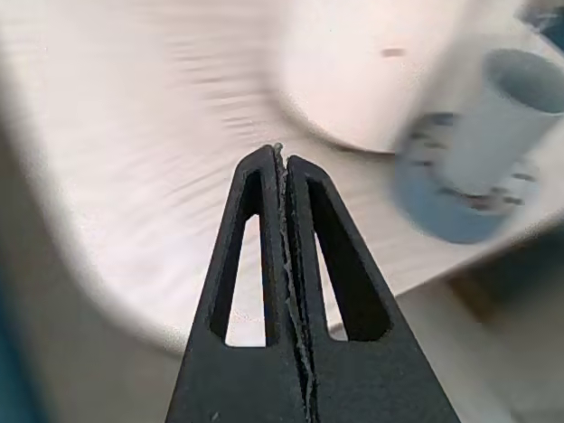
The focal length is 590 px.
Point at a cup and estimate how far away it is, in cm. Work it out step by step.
Position in the image: (493, 147)
Endpoints: (476, 195), (540, 56)
Apparent size = sqrt((540 - 476)^2 + (195 - 56)^2) = 153 px
Real size: about 13.0 cm
Distance from the camera = focal length * real size / apparent size = 590 * 13.0 / 153 = 50.1 cm
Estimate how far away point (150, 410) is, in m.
1.143
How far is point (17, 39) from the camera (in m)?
0.684
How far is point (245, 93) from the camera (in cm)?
66.6
